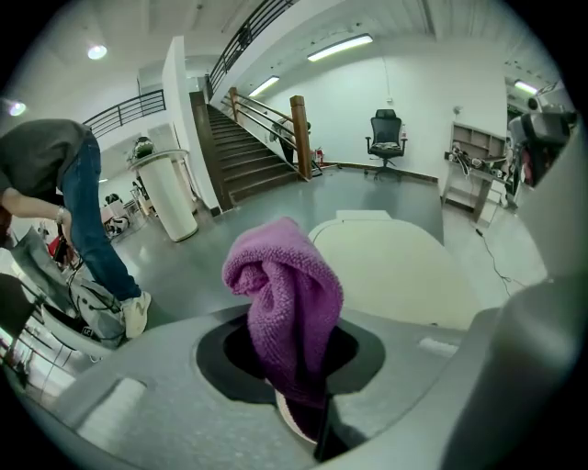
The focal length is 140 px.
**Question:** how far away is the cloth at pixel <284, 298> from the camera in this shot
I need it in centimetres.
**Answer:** 7

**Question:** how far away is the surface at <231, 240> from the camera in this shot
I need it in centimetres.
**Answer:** 96

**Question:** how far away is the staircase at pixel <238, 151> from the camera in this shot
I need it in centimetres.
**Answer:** 213

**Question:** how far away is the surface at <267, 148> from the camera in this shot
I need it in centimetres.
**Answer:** 235

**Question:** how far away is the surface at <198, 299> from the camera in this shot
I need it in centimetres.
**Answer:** 57

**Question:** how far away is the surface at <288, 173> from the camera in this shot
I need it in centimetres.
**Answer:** 212

